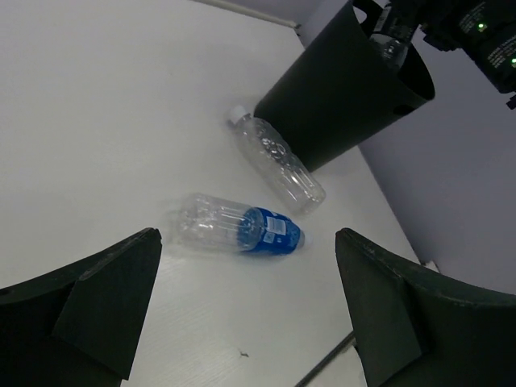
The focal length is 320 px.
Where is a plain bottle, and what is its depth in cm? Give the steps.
Position in the image: (279, 157)
Edge pixels: (233, 110), (313, 209)
Span in the image = √((313 − 233)² + (209 − 110)²) = 127 px
Real span ≈ 21.2 cm
Distance = focal length × real span / span in the image = 320 × 21.2 / 127 = 53.4 cm
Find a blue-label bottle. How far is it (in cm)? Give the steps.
Position in the image: (241, 227)
Edge pixels: (169, 214), (300, 246)
Span in the image = √((300 − 169)² + (246 − 214)²) = 135 px
Real span ≈ 19.0 cm
Distance = focal length × real span / span in the image = 320 × 19.0 / 135 = 45.0 cm
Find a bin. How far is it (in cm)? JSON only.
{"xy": [339, 97], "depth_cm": 45.6}
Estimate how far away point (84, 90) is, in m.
0.403
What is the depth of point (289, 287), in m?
0.472
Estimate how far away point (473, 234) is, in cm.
70.2
